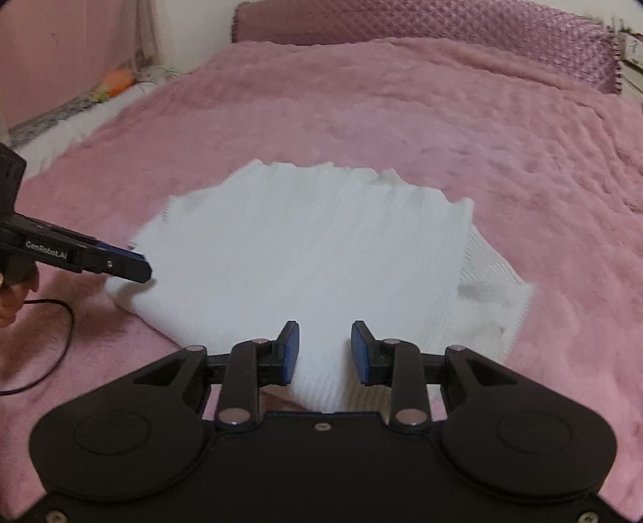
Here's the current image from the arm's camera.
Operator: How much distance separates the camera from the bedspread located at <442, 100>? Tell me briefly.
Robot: The z-distance from the camera to the bedspread located at <442, 100> is 70.4cm.
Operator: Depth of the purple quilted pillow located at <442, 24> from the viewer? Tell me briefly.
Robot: Along the camera's viewing axis, the purple quilted pillow located at <442, 24> is 90.0cm out.
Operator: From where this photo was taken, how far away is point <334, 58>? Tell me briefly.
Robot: The camera is separated from point <334, 58> by 88.5cm.
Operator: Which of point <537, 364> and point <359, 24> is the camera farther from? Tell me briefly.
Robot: Between point <537, 364> and point <359, 24>, the object deeper in the scene is point <359, 24>.
